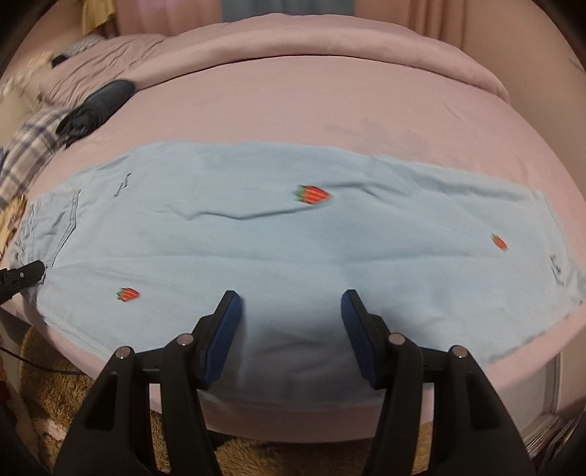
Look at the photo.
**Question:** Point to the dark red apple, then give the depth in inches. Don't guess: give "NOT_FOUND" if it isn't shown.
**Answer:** NOT_FOUND

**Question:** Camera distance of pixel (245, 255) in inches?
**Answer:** 5.2 inches

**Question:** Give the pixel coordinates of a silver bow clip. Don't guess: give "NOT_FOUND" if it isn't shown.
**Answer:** NOT_FOUND

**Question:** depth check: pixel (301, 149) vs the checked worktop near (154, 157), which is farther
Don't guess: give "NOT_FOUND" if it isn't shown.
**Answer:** NOT_FOUND

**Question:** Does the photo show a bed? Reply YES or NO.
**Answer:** YES

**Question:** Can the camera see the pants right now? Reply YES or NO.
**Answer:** YES

